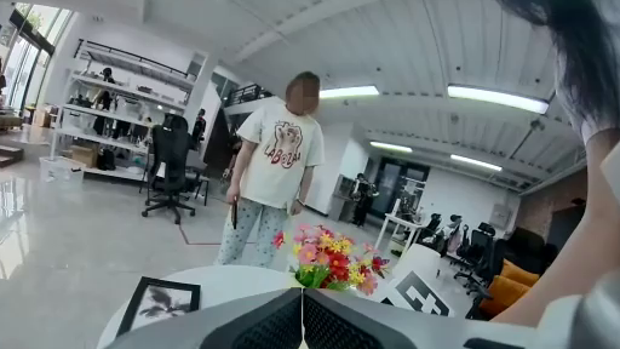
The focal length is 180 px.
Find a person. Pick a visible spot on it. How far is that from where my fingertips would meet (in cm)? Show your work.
Where the fingertips would meet: pixel (313, 283), depth ≈ 11.0 cm
Person: pixel (273, 175), depth ≈ 102.1 cm
Forward = object depth − fingertip depth = 102.1 − 11.0 = 91.1 cm
Right of the fingertips ≈ -16.7 cm
Down from the fingertips ≈ -19.2 cm
Straight-line distance = √(forward² + right² + down²) = √(91.1² + (-16.7)² + (-19.2)²) = 94.6 cm
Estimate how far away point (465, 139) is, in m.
3.09
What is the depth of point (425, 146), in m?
3.96
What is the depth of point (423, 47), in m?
1.56
